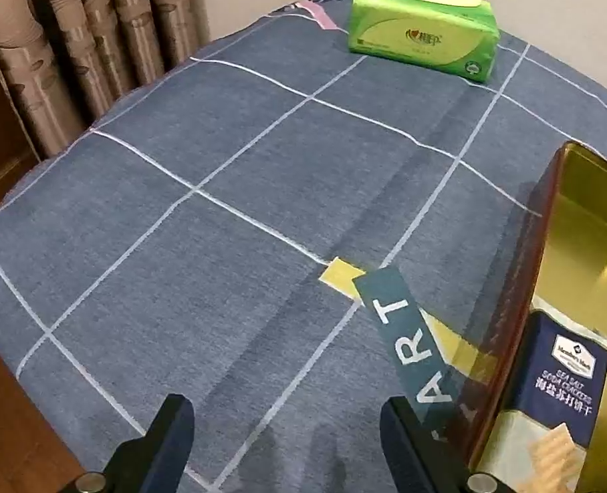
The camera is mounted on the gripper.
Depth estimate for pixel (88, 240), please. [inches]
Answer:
9.1 in.
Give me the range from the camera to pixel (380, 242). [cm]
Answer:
23.1 cm.
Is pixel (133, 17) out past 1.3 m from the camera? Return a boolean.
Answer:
False
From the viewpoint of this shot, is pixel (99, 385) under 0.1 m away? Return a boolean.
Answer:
False
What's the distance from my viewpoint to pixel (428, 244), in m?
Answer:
0.231 m.
